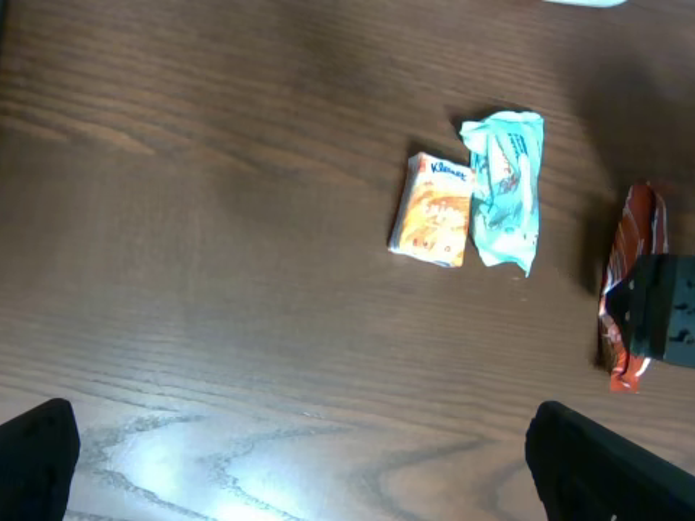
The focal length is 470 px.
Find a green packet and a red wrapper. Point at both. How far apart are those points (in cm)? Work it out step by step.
Green packet: at (503, 138), depth: about 33.6 cm
Red wrapper: at (640, 239), depth: about 36.9 cm
Difference across the image: about 14.3 cm
Depth difference = 36.9 - 33.6 = 3.3 cm
Total distance = sqrt(difference across the image^2 + depth difference^2) = sqrt(14.3^2 + 3.3^2) = 14.7 cm
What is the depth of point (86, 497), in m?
0.32
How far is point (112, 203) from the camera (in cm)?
33.4
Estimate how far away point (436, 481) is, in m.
0.36
